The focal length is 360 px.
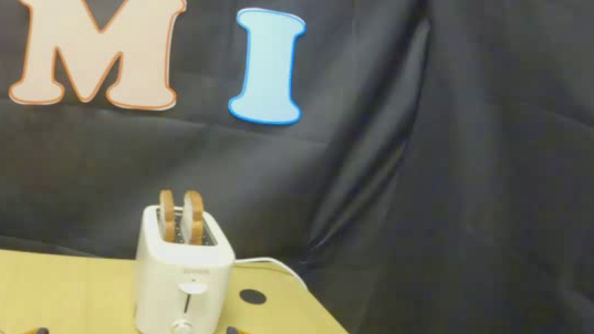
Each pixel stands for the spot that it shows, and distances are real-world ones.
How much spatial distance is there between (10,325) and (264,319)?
41.7 centimetres

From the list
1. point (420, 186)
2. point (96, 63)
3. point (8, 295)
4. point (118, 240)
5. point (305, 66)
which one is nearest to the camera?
point (8, 295)

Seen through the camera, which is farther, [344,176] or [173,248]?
[344,176]

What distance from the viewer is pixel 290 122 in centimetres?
83.9

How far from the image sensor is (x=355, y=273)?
3.266ft

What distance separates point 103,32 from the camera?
60.3cm

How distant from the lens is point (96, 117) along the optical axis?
633 millimetres

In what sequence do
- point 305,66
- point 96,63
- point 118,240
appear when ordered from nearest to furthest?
1. point 96,63
2. point 118,240
3. point 305,66

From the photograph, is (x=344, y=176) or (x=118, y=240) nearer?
(x=118, y=240)

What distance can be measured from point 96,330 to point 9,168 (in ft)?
1.51

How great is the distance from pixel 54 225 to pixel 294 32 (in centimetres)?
77.6

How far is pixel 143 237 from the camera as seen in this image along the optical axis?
1.542ft

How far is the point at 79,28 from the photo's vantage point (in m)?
0.57

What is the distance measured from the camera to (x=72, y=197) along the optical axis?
639mm

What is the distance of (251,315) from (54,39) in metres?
0.73

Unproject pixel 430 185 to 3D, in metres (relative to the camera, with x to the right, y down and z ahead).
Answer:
(0.396, 0.048, 0.967)

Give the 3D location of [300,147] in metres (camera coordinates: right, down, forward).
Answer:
(0.009, -0.051, 0.844)

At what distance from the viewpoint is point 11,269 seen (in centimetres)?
44.6

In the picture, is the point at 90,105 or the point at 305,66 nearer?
the point at 90,105

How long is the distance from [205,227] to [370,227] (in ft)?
1.94

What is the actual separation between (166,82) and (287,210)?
439 millimetres

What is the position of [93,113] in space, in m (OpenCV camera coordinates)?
(-0.407, -0.135, 0.628)

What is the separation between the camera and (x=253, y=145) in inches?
31.55
